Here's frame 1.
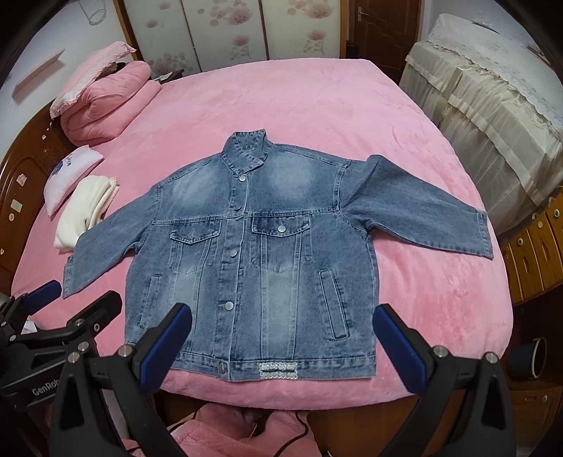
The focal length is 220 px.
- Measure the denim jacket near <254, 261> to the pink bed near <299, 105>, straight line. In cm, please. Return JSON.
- {"answer_cm": 61.3}
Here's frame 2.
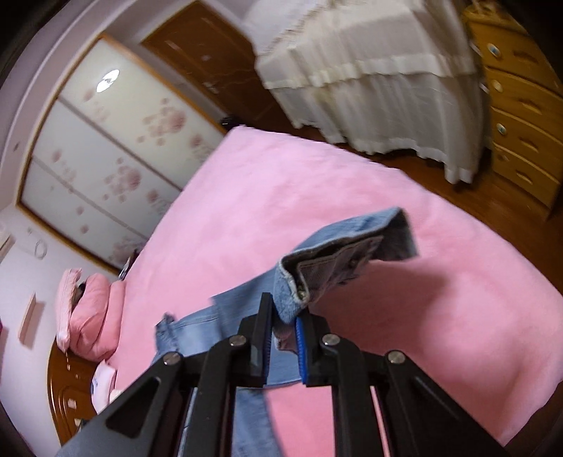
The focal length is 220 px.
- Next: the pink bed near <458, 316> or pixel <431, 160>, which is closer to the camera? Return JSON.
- {"answer": "pink bed near <458, 316>"}
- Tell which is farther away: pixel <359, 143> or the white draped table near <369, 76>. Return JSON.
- {"answer": "pixel <359, 143>"}
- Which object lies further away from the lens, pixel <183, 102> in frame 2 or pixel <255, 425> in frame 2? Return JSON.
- {"answer": "pixel <183, 102> in frame 2"}
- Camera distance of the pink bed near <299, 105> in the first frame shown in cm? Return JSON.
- {"answer_cm": 68.5}
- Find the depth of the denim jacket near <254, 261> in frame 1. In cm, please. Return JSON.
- {"answer_cm": 41.5}
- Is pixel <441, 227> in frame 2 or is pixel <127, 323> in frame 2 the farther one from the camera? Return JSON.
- {"answer": "pixel <127, 323> in frame 2"}
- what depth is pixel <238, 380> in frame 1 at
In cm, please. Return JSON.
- {"answer_cm": 30.2}
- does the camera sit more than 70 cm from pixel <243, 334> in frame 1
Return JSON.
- {"answer": false}
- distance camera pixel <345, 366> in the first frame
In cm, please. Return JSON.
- {"answer_cm": 30.3}
